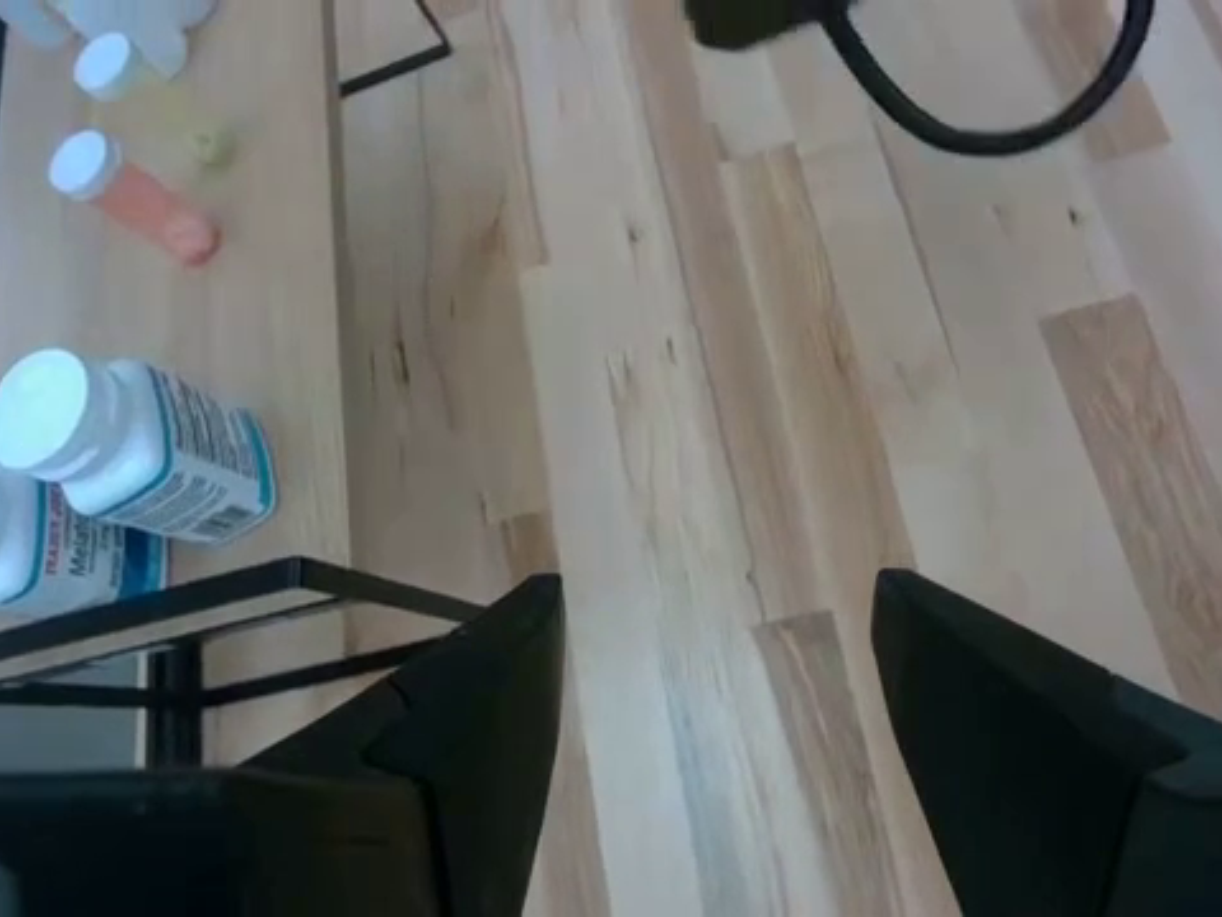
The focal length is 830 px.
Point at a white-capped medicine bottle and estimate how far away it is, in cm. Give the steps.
Pixel: (156, 457)
Endpoints: (111, 521), (158, 370)
Size in the image = sqrt((158 - 111)**2 + (521 - 370)**2) = 158 px
Actual size ~ 5.2 cm
Depth = focal length * actual size / size in the image = 830 * 5.2 / 158 = 27.3 cm
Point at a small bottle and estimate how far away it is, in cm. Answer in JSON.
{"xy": [100, 179], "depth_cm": 31.2}
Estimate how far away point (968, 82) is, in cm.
45.1
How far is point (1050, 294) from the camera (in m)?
0.41
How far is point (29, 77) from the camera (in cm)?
43.7
